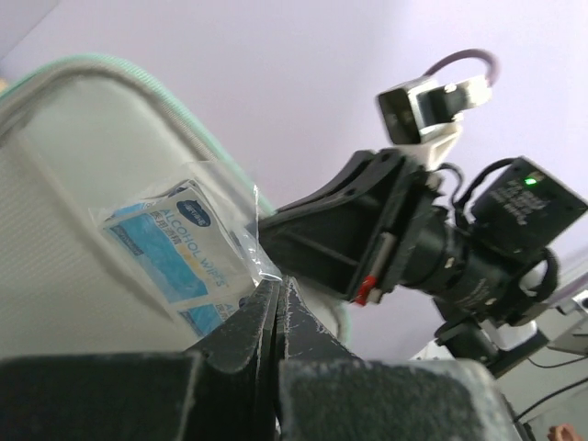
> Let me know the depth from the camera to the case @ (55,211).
19.5 cm
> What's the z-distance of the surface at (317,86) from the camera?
66.4 cm
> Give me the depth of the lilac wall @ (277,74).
65.9 cm
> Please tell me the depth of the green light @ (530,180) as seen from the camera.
23.1 cm
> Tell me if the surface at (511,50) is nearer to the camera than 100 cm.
yes
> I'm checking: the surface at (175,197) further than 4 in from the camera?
yes
